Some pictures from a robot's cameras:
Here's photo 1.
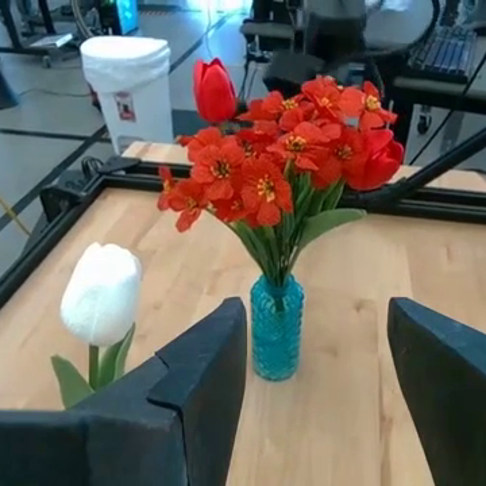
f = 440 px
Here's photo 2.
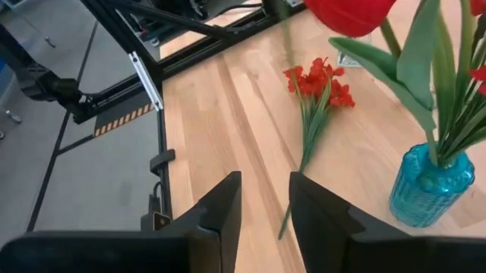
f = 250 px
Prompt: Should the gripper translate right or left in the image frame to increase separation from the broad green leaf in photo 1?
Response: Right

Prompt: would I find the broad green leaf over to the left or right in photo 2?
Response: Right

